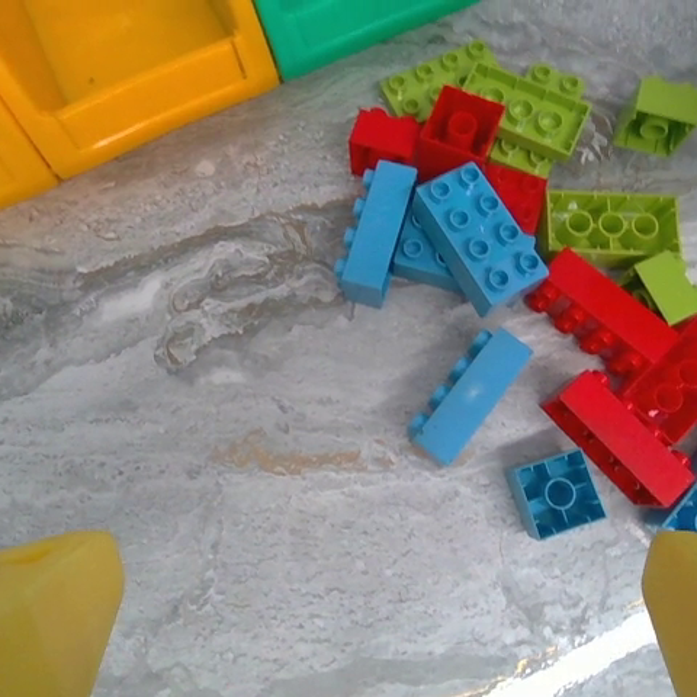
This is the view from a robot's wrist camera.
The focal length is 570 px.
**Which of the orange-yellow bin at (96, 76) and the light blue brick at (555, 492) is at the front, depth-wise?**
the light blue brick

**For a 80 millimetres opening, is the light blue brick at (555, 492) narrow enough?**
yes

